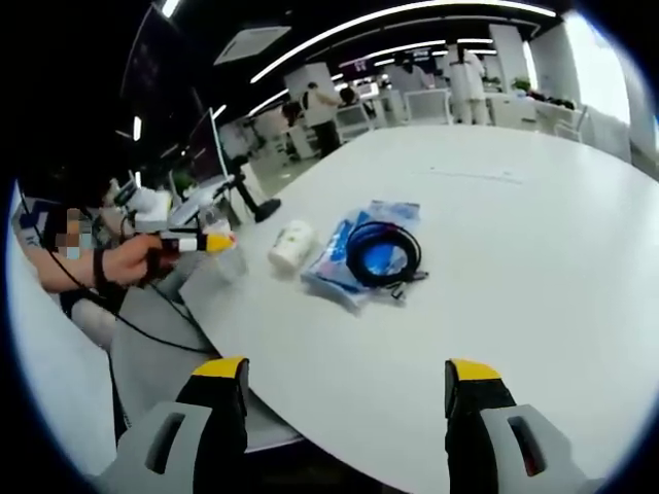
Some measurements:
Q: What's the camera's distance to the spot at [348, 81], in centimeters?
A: The depth is 278.9 cm.
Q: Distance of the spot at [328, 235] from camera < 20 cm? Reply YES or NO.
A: NO
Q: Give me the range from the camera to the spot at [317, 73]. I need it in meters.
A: 3.400 m, roughly.
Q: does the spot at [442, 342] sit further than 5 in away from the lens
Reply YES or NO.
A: YES
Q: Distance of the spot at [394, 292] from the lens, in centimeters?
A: Maybe 25.7 cm.
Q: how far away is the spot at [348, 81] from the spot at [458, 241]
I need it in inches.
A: Just about 152.0 in.
